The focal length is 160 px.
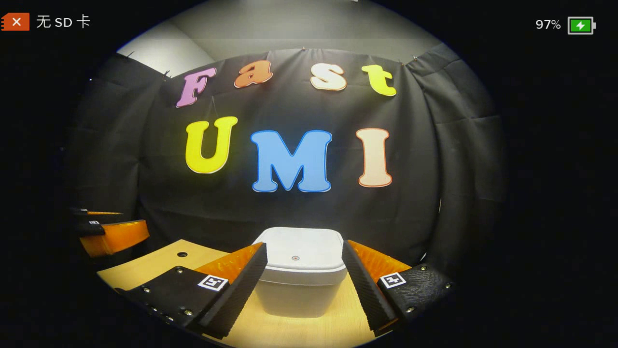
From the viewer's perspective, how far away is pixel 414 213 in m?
0.627

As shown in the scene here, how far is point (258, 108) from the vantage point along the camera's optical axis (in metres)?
0.612

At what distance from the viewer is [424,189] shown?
24.32 inches

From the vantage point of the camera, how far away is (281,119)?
2.039ft

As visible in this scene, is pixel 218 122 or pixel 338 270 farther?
pixel 218 122

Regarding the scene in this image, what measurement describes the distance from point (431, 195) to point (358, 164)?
17.72 inches

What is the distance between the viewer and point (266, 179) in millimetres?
637

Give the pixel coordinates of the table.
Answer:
(160, 264)

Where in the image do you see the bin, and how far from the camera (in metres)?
(299, 270), 0.216 metres

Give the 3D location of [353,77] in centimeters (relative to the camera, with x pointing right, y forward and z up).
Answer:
(23.7, 62.4, 59.7)

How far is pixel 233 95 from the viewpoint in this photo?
0.595 metres

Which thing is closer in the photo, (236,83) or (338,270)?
(338,270)

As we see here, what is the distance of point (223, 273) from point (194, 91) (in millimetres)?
955

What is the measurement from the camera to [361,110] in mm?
636

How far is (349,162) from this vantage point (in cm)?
65.2

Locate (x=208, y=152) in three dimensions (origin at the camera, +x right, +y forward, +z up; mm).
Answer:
(-461, 595, 134)

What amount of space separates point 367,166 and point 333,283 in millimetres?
557

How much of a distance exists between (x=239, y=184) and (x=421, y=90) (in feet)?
3.926
